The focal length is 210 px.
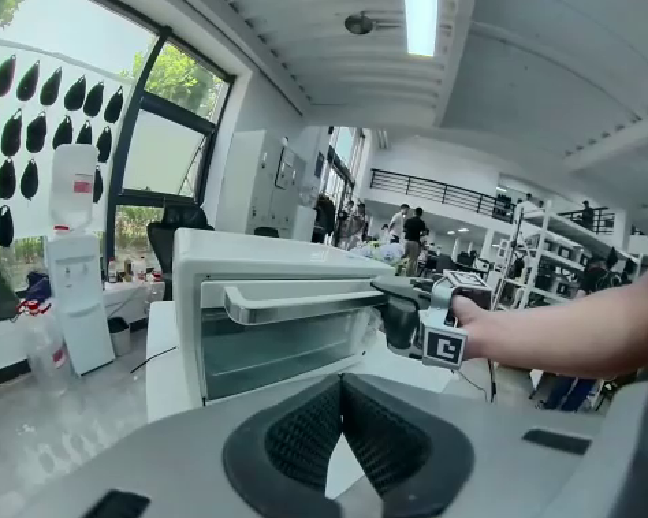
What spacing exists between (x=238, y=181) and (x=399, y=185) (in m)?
4.283

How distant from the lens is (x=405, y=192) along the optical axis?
4.952 metres

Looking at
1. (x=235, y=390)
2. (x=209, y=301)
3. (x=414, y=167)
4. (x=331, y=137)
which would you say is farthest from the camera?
(x=414, y=167)

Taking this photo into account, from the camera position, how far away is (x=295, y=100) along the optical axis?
2546 millimetres

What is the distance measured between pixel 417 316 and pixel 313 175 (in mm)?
3857

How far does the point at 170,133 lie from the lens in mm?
1586

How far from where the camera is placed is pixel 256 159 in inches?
70.83

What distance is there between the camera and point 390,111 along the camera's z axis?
2404mm

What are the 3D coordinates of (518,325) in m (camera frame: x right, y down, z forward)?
(0.242, 0.079, 0.185)

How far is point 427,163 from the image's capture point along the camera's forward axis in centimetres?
473.0

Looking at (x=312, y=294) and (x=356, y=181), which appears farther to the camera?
(x=356, y=181)

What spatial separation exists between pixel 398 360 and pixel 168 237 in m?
1.494

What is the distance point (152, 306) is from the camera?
546 mm

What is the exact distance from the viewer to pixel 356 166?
17.247 feet

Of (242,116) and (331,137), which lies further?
(331,137)

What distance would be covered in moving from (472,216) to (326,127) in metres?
4.002

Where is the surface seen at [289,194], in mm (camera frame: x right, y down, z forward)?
(-408, -749, 2365)

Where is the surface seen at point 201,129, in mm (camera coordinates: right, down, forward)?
(-1276, -1361, 1830)

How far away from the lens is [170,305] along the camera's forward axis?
583mm

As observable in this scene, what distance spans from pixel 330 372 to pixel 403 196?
209.44 inches

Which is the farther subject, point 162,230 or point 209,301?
point 162,230

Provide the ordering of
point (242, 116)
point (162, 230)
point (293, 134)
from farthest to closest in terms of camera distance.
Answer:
1. point (293, 134)
2. point (242, 116)
3. point (162, 230)

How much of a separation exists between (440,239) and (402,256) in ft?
16.804
